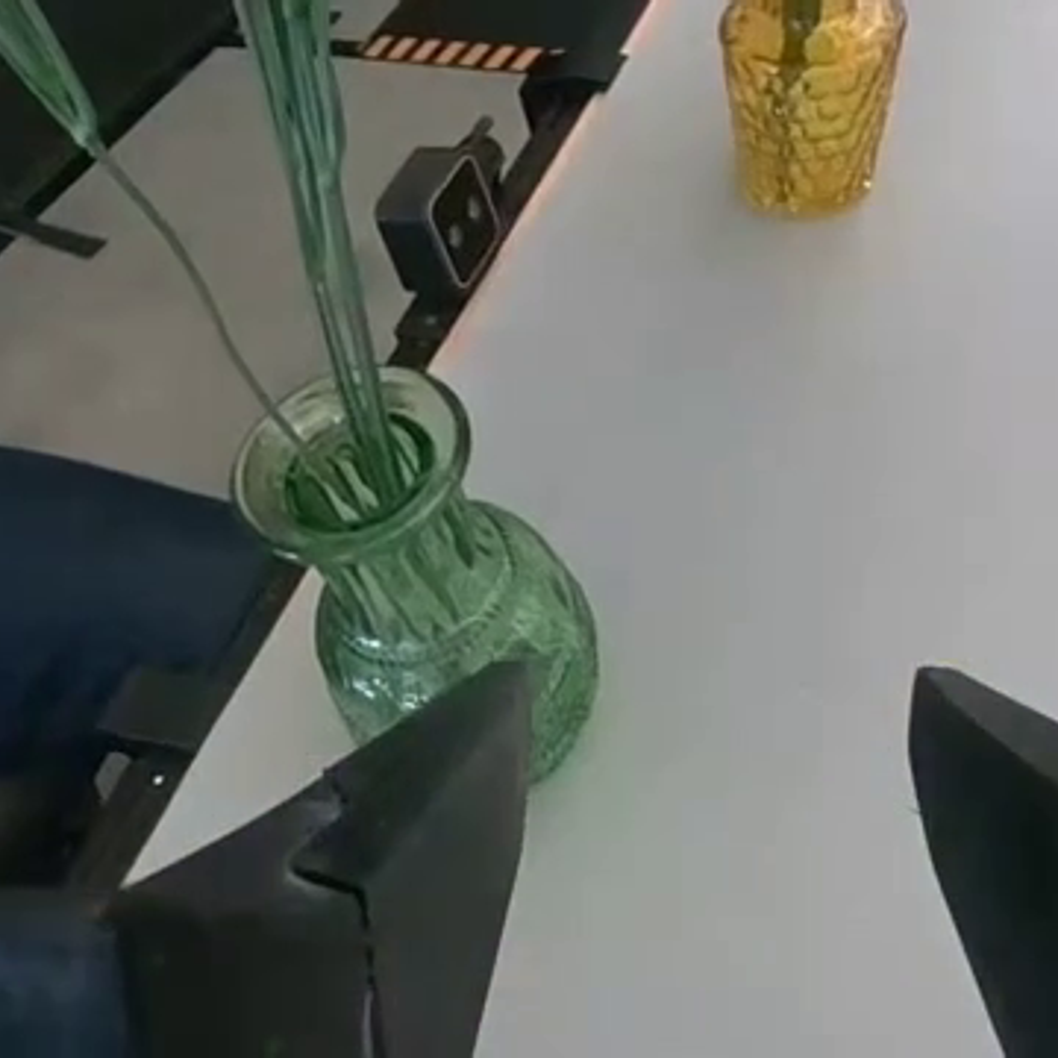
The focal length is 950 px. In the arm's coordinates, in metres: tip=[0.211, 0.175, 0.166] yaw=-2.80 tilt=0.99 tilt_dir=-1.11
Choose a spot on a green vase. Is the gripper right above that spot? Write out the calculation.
Green vase: at (454, 592)
Where the gripper would land: (796, 984)
Offset right in the picture ≈ -0.068 m
Offset up in the picture ≈ 0.068 m
Picture right, in the arm's axes = (cos(yaw), sin(yaw)) = (cos(-2.80), sin(-2.80)) = (-0.942, -0.335)
Picture up, in the arm's axes = (-sin(yaw), cos(yaw)) = (0.335, -0.942)
Move = offset right × picture right + offset up × picture up = -0.068 × (-0.942, -0.335) + 0.068 × (0.335, -0.942) = (0.087, -0.041) m
Goal = tip + move = (0.211, 0.175) + (0.087, -0.041) = (0.298, 0.134) m
Length of the move = √(0.087² + (-0.041)²) = 0.096 m
Lined up (within 0.02 m)? 0.096 ≥ 0.02, so no
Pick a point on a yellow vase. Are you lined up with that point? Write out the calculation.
Yellow vase: at (806, 48)
Where the gripper would land: (796, 984)
Offset right in the picture ≈ 0.035 m
Offset up in the picture ≈ 0.320 m
Picture right, in the arm's axes = (cos(yaw), sin(yaw)) = (cos(-2.80), sin(-2.80)) = (-0.942, -0.335)
Picture up, in the arm's axes = (-sin(yaw), cos(yaw)) = (0.335, -0.942)
Move = offset right × picture right + offset up × picture up = 0.035 × (-0.942, -0.335) + 0.320 × (0.335, -0.942) = (0.074, -0.313) m
Goal = tip + move = (0.211, 0.175) + (0.074, -0.313) = (0.285, -0.138) m
Length of the move = √(0.074² + (-0.313)²) = 0.322 m
Lined up (within 0.02 m)? 0.322 ≥ 0.02, so no
